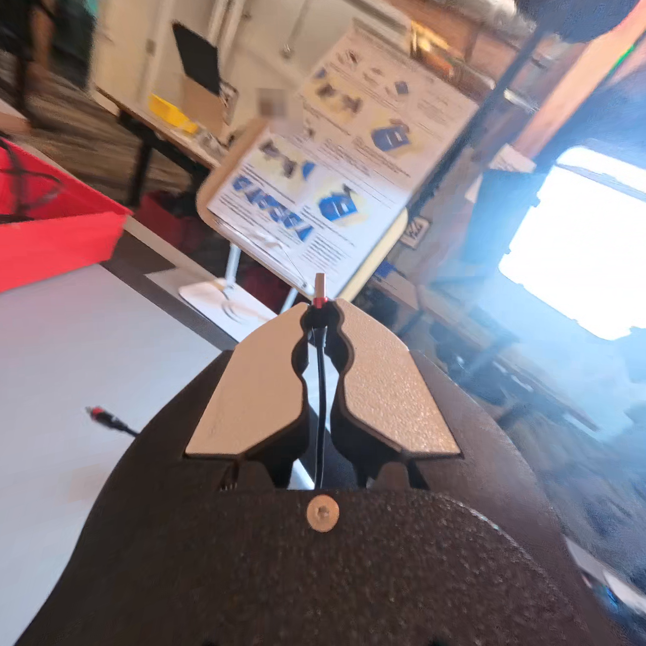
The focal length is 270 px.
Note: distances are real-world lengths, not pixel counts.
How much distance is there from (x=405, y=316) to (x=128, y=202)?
8.278 feet

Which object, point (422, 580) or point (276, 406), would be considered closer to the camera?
point (422, 580)

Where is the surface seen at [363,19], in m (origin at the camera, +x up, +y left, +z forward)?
(3.979, -0.527, 3.551)

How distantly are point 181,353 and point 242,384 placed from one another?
389 millimetres

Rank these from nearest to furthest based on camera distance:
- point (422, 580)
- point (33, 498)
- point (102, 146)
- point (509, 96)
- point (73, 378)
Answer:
point (422, 580) → point (33, 498) → point (73, 378) → point (102, 146) → point (509, 96)

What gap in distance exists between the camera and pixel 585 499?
2.504 metres

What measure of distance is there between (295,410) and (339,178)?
0.487 m

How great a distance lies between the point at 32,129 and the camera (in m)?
2.404

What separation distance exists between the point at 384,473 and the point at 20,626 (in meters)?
0.292

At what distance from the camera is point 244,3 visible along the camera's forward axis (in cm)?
386.2

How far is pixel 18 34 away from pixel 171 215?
2166 mm

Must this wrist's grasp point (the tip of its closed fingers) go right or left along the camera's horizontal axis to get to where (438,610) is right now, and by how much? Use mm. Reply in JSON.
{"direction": "right", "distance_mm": 17}

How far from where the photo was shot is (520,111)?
3.117m

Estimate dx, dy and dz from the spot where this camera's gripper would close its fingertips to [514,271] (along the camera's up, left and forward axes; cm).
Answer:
(8.7, -35.4, 35.6)

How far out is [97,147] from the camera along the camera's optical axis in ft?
9.496

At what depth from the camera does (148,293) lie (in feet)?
1.586

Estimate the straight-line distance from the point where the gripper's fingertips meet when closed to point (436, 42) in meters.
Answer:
5.004

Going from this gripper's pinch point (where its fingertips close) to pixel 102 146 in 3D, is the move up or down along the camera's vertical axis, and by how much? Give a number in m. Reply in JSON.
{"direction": "up", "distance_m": 1.919}

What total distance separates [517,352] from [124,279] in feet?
2.636

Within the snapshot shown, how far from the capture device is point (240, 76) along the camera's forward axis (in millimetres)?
4145

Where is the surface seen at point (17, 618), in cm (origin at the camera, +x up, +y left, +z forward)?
(-19.4, 20.1, 17.8)

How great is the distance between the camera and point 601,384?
266.9cm

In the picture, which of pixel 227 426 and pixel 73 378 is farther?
pixel 73 378

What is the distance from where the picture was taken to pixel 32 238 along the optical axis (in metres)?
0.330

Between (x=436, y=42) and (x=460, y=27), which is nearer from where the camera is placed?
(x=460, y=27)

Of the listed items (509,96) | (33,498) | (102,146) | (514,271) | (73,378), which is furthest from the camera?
(509,96)

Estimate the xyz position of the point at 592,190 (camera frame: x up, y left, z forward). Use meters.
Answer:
(0.147, -0.298, 0.300)
